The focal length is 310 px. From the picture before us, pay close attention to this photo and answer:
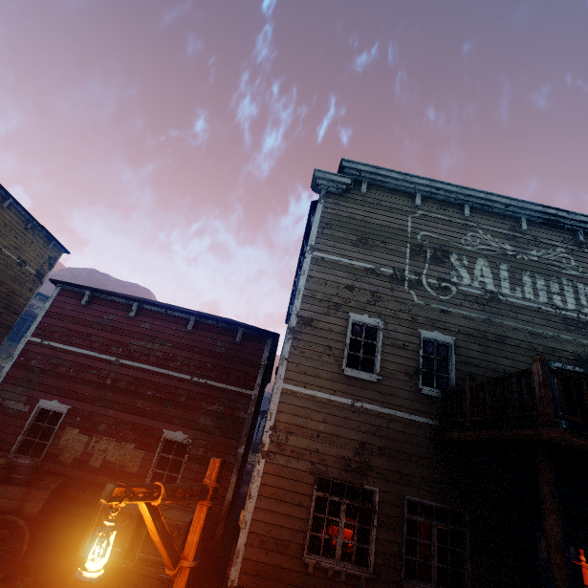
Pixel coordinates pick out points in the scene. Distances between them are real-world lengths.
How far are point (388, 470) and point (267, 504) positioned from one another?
2.80 meters

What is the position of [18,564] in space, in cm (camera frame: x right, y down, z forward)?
(-638, 627, 707)

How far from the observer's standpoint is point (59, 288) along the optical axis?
11.0m

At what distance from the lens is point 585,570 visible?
28.3 feet

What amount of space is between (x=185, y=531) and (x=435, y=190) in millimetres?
12139

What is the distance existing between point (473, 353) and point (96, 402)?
1135cm

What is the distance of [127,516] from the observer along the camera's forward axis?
269 inches

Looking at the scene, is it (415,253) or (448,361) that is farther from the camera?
(415,253)

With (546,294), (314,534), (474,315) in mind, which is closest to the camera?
(314,534)

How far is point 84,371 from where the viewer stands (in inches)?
391

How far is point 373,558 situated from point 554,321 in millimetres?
8093

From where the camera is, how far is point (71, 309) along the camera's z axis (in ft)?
35.3

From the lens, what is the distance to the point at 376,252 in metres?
9.56

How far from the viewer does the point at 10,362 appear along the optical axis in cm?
980

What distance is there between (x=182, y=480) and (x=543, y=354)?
10.9 meters

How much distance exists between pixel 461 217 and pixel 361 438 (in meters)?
7.99

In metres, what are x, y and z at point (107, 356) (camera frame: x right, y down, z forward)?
(-6.26, 2.08, 10.21)

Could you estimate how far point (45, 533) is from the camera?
27.0 feet

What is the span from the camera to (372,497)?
6.85m

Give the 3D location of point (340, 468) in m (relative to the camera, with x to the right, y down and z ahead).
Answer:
(1.05, 3.91, 6.94)

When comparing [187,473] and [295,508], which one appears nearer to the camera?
[295,508]

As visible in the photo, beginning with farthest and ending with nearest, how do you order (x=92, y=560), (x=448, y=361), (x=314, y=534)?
(x=448, y=361) → (x=314, y=534) → (x=92, y=560)

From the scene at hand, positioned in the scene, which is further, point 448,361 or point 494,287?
point 494,287
